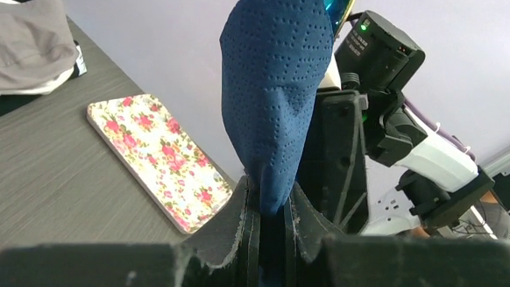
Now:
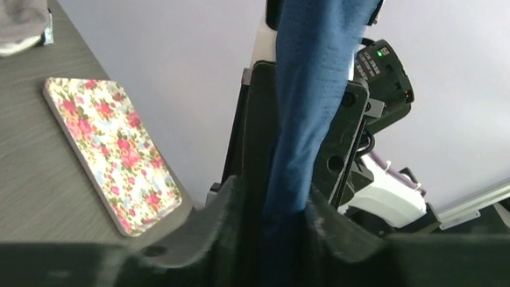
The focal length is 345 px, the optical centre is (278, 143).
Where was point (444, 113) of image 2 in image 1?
[483, 53]
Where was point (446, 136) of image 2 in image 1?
[489, 77]
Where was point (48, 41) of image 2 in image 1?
[82, 71]
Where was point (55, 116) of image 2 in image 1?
[102, 137]
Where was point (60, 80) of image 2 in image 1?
[100, 103]
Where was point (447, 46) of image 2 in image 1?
out of view
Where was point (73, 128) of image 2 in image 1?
[119, 145]
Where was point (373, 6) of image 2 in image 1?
moved
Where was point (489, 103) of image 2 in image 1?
out of view
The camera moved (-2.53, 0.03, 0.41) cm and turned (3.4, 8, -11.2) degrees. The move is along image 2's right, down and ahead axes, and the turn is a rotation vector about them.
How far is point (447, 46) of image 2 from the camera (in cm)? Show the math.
Match in image 1: out of view, so can't triangulate
Depth ≈ 74.0 cm
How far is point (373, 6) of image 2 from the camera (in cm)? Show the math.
Match in image 1: it moved, so can't triangulate
Depth ≈ 9.6 cm
